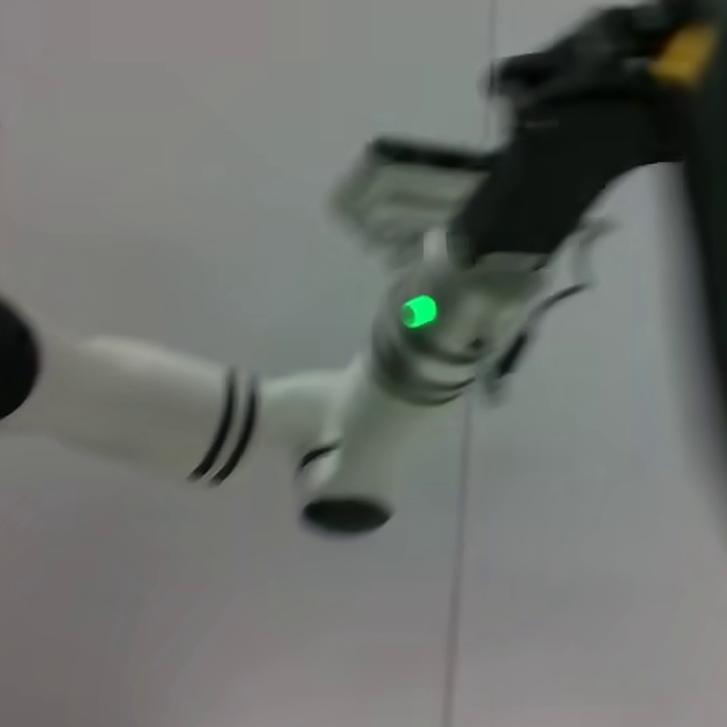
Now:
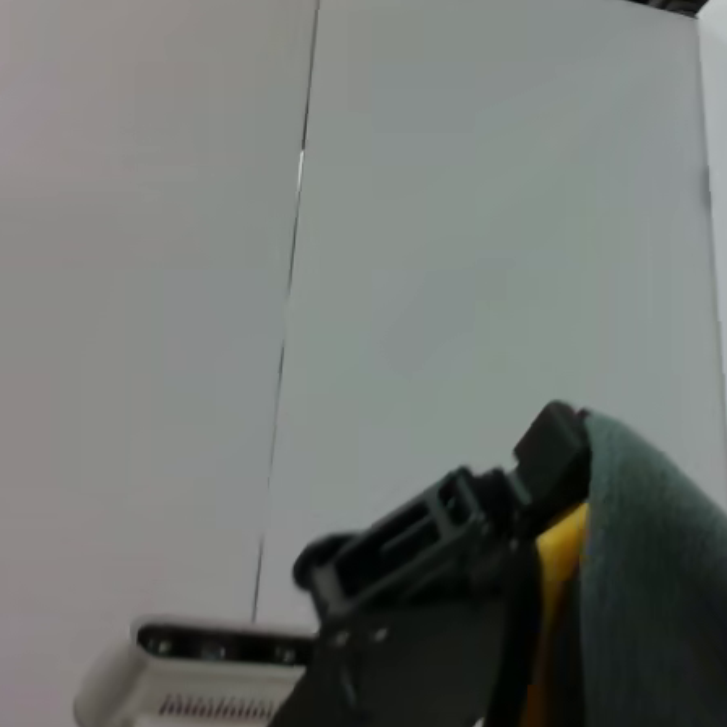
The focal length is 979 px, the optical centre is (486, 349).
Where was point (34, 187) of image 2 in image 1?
out of view
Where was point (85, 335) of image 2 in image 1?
[318, 10]
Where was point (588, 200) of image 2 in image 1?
out of view
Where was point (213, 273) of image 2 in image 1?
out of view
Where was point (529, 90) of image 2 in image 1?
out of view
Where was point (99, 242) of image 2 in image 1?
out of view
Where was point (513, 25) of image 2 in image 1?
out of view
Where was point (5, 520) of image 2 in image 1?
[272, 180]
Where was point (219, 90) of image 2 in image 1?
out of view
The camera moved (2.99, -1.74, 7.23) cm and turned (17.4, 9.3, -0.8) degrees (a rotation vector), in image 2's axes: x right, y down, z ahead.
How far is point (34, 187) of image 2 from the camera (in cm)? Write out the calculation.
Match in image 1: out of view, so can't triangulate
Estimated depth ≈ 69.1 cm
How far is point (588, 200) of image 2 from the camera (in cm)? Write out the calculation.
Match in image 1: out of view, so can't triangulate
Estimated depth ≈ 86.5 cm
